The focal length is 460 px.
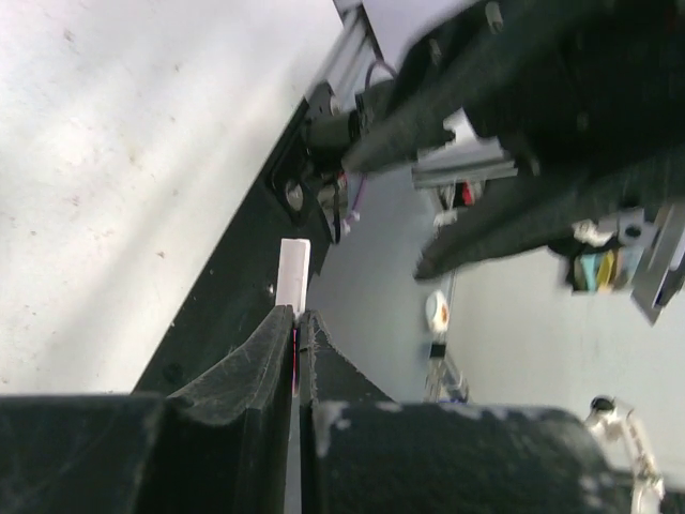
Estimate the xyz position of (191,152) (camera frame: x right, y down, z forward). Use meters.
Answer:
(-0.122, -0.084, 0.365)

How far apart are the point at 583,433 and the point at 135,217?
324 mm

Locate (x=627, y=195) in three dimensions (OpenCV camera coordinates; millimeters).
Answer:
(104, -22, 174)

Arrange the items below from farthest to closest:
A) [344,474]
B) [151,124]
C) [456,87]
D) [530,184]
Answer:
1. [151,124]
2. [530,184]
3. [456,87]
4. [344,474]

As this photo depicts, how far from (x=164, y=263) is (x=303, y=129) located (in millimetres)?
245

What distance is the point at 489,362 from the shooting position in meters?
2.516

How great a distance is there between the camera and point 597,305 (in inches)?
99.98

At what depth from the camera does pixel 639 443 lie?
3.023ft

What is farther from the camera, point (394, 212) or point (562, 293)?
point (562, 293)

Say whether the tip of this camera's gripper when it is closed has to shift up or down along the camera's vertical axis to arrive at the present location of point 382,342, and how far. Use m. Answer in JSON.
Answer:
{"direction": "down", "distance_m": 0.101}

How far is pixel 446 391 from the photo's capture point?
86.9cm

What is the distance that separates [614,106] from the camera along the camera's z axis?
7.08 inches

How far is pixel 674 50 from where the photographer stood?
158 millimetres

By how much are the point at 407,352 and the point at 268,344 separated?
0.657 m

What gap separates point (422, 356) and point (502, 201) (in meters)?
0.629

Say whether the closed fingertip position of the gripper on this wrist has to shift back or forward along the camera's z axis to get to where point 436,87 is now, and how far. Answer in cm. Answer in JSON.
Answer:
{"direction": "forward", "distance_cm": 2.2}

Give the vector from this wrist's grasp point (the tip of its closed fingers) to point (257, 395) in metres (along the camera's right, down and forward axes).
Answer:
(0.000, 0.005, -0.071)

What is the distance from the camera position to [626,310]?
2.477m

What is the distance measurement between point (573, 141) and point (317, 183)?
1.142 ft

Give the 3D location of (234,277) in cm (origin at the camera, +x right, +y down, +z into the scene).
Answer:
(-9.3, 1.8, 39.4)

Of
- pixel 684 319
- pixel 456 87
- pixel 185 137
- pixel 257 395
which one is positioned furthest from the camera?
pixel 684 319

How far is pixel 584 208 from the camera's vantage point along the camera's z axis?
0.178 metres

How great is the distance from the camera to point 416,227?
0.838 metres

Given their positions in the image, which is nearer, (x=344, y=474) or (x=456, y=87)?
(x=344, y=474)

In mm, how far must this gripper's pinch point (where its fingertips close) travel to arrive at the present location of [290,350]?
29

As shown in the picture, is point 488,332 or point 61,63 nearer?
point 61,63

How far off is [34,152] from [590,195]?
0.282 meters
